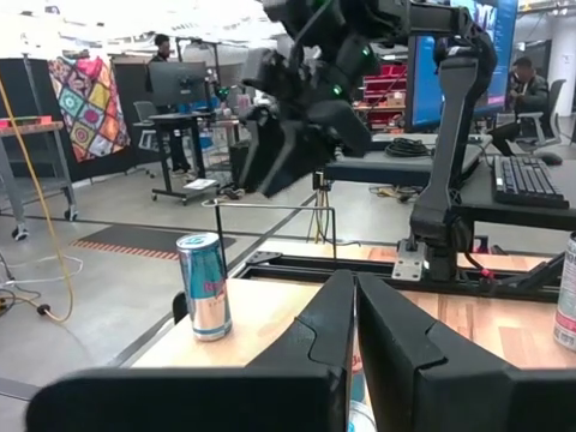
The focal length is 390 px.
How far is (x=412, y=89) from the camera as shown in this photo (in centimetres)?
91.4

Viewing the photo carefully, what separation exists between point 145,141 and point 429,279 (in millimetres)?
5520

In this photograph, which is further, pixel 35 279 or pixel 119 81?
pixel 119 81

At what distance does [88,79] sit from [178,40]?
4.527 feet

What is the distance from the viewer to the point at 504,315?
0.579 meters

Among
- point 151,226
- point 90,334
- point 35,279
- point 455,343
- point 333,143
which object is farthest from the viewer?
point 151,226

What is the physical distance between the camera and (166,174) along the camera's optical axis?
4604mm

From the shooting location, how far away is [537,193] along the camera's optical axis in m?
0.839

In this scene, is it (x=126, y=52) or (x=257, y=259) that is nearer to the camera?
(x=257, y=259)

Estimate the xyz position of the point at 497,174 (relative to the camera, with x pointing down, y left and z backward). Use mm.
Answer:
(-112, -569, -1010)

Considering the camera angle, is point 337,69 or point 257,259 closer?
point 337,69

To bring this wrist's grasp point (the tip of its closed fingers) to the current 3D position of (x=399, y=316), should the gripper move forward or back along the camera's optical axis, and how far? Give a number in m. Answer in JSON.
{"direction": "back", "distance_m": 0.034}

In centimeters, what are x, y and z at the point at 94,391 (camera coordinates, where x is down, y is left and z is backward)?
(1.6, 1.7, -3.6)

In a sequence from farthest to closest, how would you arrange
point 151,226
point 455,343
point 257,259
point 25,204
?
point 25,204
point 151,226
point 257,259
point 455,343

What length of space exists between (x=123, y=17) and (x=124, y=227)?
10.917 feet

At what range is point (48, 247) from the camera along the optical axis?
11.240 ft

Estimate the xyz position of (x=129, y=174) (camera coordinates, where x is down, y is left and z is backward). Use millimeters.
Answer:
(-610, 2335, -5938)

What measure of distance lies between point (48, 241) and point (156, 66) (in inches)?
78.08

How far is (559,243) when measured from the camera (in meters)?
2.586

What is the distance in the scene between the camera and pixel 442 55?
61.0 centimetres

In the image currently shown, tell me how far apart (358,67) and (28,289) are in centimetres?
301.5

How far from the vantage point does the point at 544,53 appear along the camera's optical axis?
4535mm

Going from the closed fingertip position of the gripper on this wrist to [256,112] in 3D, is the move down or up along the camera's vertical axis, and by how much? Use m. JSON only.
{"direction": "up", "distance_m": 0.138}

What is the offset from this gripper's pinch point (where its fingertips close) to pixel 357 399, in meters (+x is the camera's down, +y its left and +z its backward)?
(0.189, -0.060, -0.326)

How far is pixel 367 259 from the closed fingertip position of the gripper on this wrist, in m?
0.699

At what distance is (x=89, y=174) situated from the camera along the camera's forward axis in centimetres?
555.5

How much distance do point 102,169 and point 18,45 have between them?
68.32 inches
